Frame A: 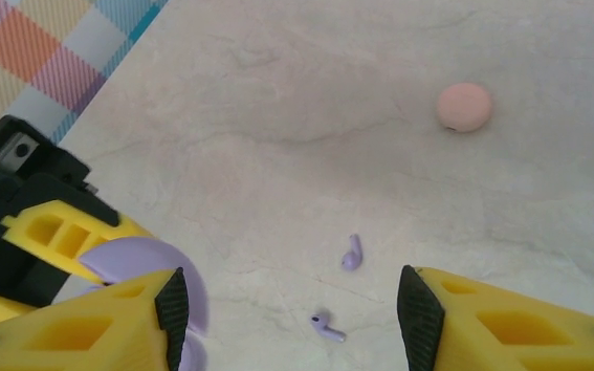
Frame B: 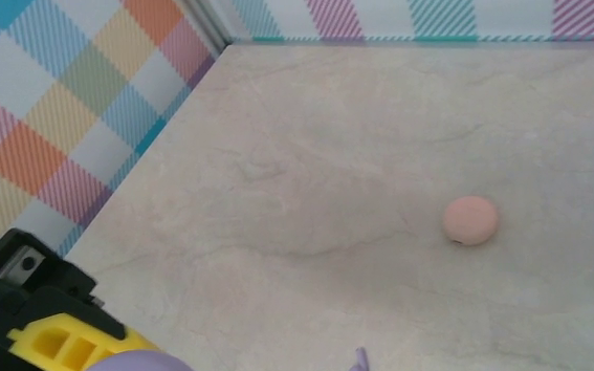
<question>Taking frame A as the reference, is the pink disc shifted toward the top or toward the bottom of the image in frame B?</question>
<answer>toward the bottom</answer>
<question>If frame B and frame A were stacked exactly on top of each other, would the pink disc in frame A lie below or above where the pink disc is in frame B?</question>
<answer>above</answer>
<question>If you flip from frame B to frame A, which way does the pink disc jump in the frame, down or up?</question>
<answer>up</answer>
